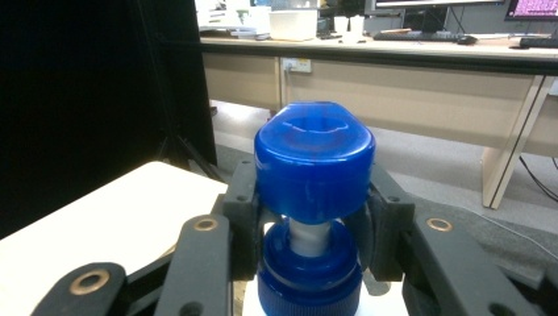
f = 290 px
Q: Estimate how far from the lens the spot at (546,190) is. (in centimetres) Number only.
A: 143.4
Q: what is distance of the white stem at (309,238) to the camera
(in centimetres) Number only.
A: 7.8
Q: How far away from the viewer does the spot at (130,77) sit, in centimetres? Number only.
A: 134.7
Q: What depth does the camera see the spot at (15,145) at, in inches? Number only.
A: 41.3
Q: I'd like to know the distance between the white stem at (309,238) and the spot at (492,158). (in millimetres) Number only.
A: 1719
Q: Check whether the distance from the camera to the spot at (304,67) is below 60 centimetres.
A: no
